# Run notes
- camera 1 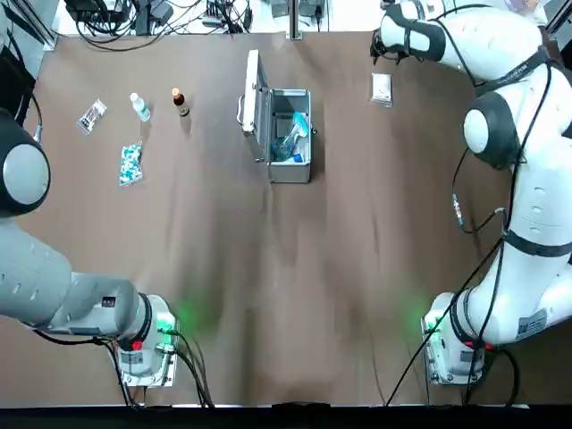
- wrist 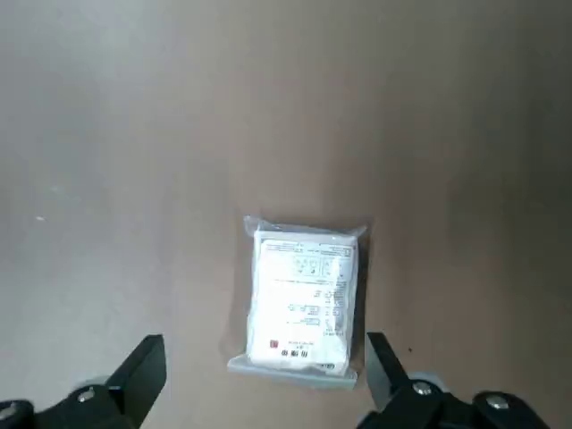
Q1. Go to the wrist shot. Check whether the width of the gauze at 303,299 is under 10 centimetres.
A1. yep

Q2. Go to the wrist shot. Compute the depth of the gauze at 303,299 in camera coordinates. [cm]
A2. 25.6 centimetres

